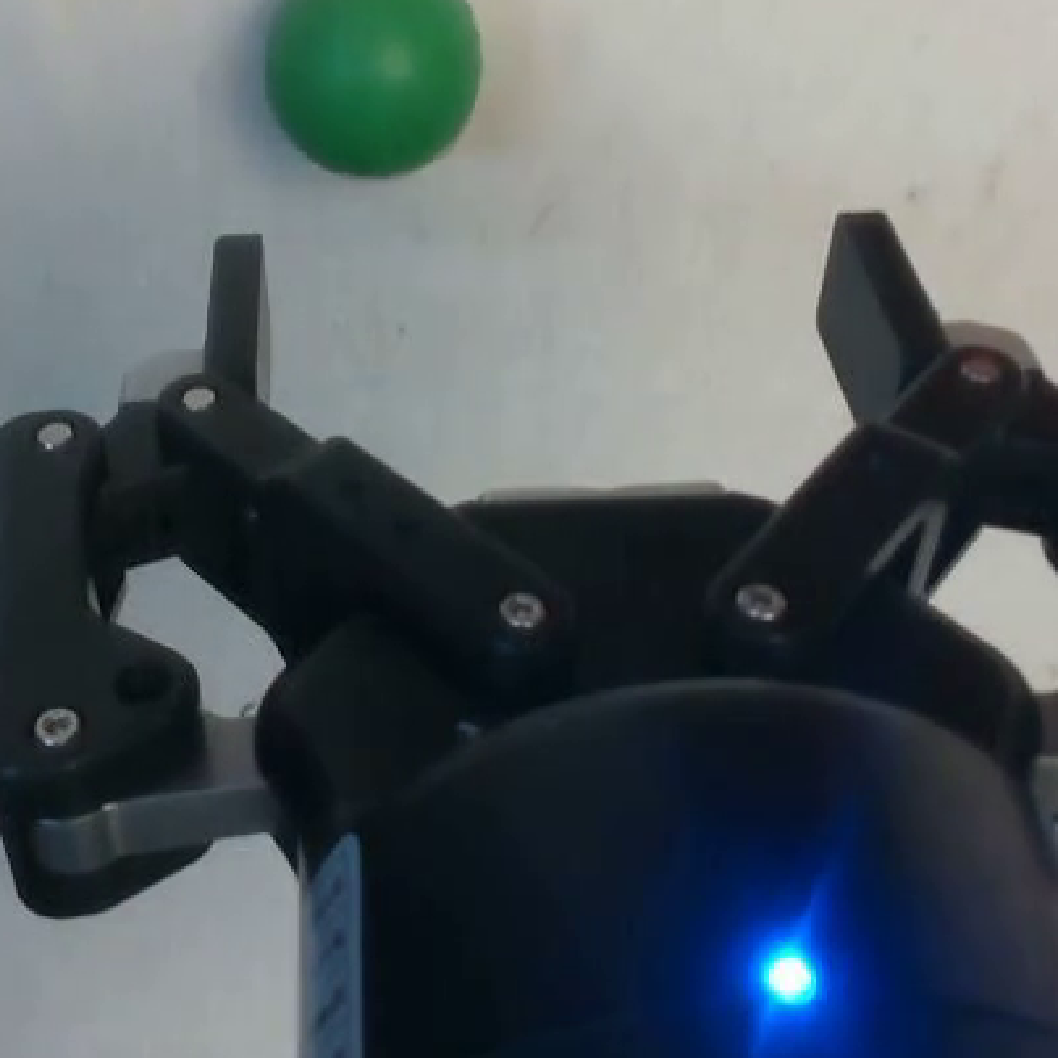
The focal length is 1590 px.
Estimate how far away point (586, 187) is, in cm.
36.0
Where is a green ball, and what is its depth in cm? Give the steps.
Pixel: (374, 56)
Edges: (266, 60), (481, 60)
Size in the image = 481 - 266 = 215 px
Actual size ≈ 4.2 cm
Depth = focal length · actual size / size in the image = 1590 · 4.2 / 215 = 31.1 cm
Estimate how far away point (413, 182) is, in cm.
35.8
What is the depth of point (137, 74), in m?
0.343
